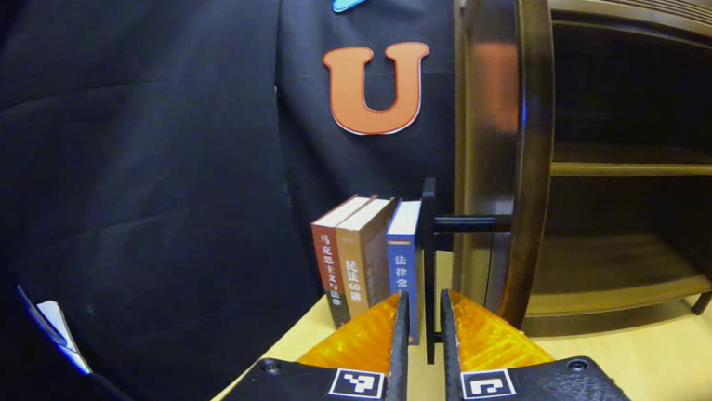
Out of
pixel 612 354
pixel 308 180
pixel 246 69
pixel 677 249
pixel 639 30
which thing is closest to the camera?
pixel 639 30

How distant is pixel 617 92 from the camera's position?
0.421m

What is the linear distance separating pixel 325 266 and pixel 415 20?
762 mm

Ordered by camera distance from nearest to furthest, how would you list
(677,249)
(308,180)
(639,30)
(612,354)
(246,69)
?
(639,30), (612,354), (677,249), (246,69), (308,180)

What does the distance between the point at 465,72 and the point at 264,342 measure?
1025 mm

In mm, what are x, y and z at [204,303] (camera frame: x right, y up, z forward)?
(-451, -340, 730)

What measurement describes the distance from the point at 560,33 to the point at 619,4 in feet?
0.370

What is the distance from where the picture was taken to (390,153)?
33.16 inches

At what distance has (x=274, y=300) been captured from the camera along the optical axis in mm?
902

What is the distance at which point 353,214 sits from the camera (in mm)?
488

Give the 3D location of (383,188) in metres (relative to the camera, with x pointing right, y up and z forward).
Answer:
(0.082, 0.041, 0.892)

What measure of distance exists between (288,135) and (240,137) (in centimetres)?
18.7

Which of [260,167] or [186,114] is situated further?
[260,167]

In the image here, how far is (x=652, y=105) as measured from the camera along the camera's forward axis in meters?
0.383

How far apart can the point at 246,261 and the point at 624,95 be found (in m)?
1.100

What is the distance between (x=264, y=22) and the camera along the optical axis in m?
0.714

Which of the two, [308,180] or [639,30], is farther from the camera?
[308,180]

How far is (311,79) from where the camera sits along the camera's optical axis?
82.8cm

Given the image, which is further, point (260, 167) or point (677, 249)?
point (260, 167)

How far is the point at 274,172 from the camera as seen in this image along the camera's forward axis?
0.861 m

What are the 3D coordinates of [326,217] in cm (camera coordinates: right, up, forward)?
(-4.7, -3.1, 47.2)

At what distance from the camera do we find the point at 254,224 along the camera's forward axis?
0.835 meters

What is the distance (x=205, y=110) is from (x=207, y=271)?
473 millimetres
